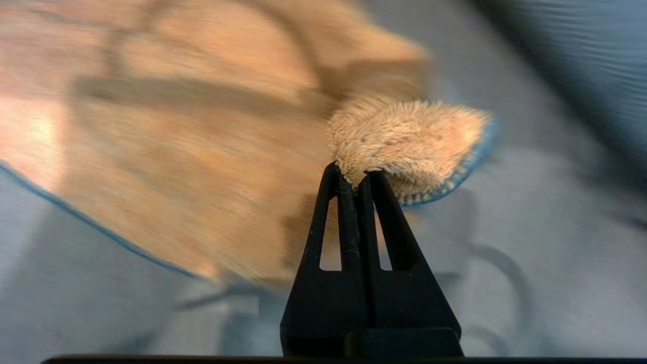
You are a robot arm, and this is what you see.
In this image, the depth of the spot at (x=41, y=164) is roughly 16.8 centimetres.
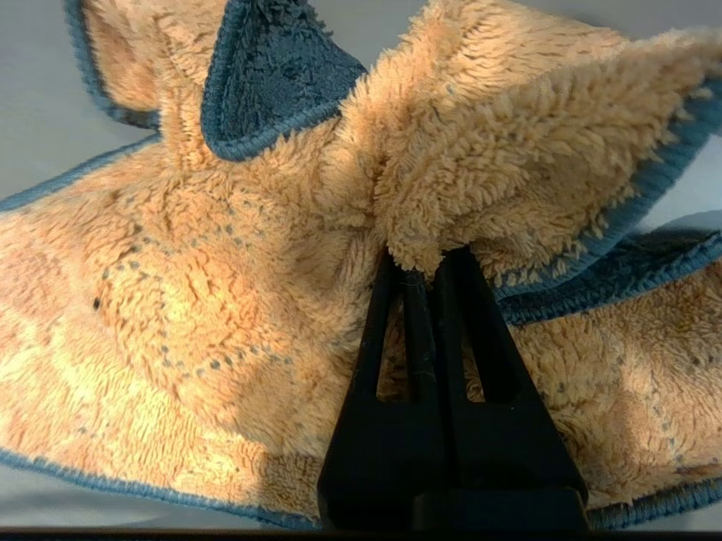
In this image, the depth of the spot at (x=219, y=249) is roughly 12.0 centimetres.
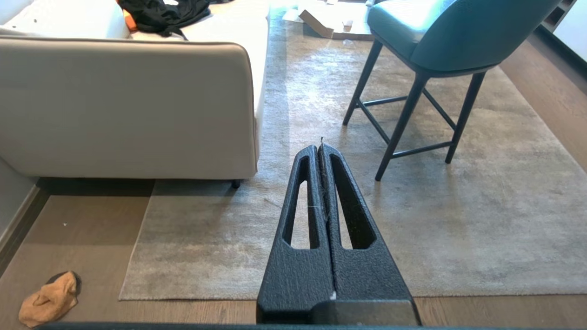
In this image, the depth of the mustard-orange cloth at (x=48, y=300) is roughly 93.5 centimetres.
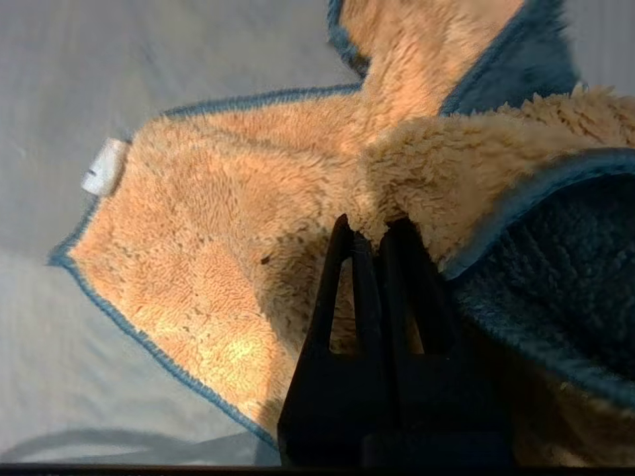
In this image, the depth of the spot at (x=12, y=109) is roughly 20.2 centimetres.
